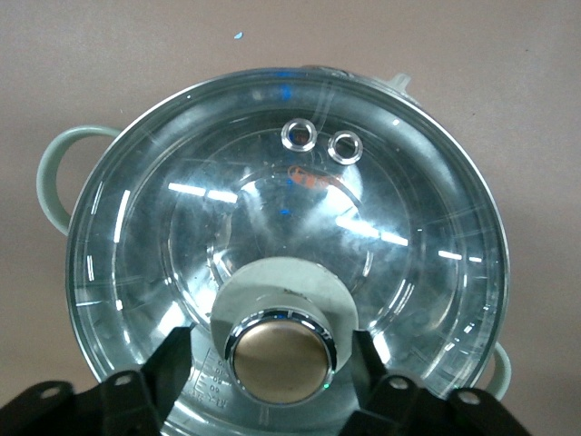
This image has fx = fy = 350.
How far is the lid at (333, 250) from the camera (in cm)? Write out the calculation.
Real size: about 22.9 cm
Endpoints: (68, 254), (506, 248)
Size in the image = sqrt((506 - 68)^2 + (254 - 248)^2) = 438 px
Depth = focal length * real size / size in the image = 350 * 22.9 / 438 = 18.3 cm
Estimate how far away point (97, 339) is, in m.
0.200
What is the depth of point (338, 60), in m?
0.288
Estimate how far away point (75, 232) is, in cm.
18.4
